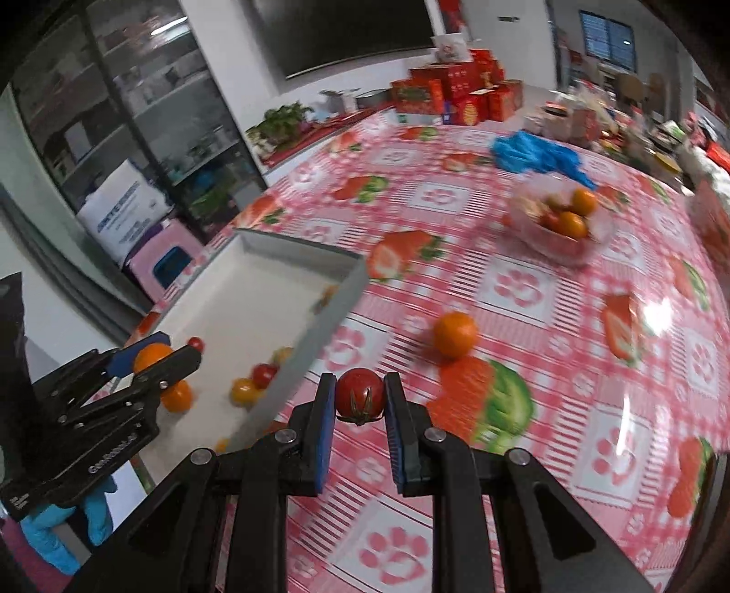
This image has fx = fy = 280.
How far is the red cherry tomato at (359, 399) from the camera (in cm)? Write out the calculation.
Physical size ≈ 2.5 cm
Opposite edges: (359, 367), (359, 425)
Apparent size = 425 − 367 = 58 px
Depth = focal length × physical size ÷ apparent size = 280 × 2.5 ÷ 58 = 12.1 cm
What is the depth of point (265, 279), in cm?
32.7
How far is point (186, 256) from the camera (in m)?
0.990
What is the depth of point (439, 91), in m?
1.443
